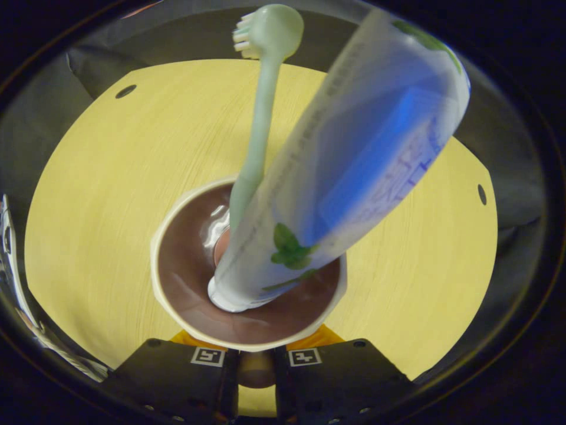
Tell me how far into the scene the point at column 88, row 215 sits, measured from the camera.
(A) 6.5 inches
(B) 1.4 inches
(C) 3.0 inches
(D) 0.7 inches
A
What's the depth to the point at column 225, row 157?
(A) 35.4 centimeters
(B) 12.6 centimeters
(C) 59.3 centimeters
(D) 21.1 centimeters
D
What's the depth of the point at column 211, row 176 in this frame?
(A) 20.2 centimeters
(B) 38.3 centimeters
A
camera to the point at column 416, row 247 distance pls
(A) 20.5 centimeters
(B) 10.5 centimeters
A
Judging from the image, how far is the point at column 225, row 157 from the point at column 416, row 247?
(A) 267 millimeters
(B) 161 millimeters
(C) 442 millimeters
A
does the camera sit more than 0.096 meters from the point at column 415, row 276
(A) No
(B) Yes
B
